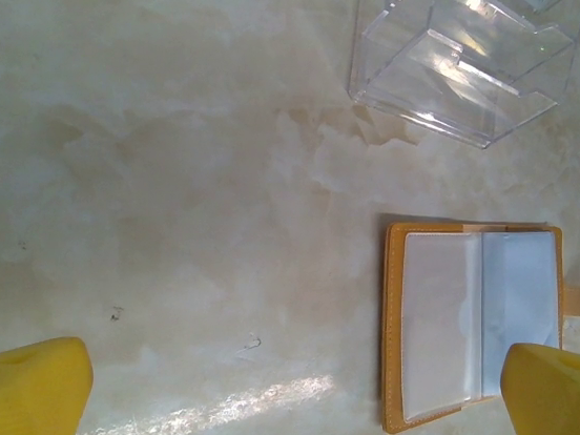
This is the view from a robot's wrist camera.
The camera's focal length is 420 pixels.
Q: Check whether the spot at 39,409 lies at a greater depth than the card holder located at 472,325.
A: No
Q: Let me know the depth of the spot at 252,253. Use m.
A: 0.175 m
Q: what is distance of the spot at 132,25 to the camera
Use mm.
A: 153 mm
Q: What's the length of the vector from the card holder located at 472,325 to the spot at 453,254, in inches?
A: 1.7 in
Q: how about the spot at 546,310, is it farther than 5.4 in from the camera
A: Yes
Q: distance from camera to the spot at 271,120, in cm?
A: 18.1 cm
